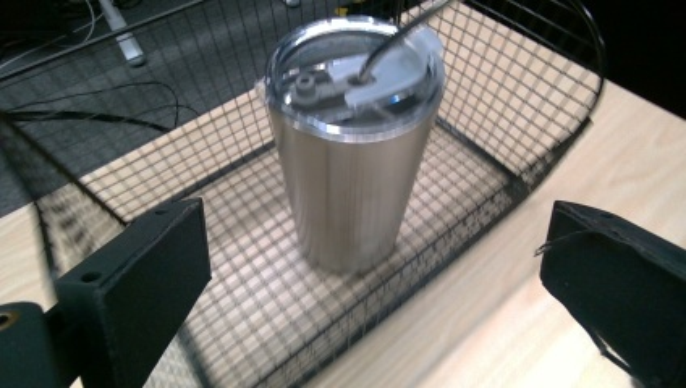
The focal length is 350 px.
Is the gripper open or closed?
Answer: It is open.
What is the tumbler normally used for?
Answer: It is normally used for holding drinks.
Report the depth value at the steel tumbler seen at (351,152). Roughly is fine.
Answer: 17 cm
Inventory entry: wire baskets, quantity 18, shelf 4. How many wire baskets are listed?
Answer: The entry lists 18 wire baskets.
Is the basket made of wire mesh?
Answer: Yes, the basket is made of black wire mesh.
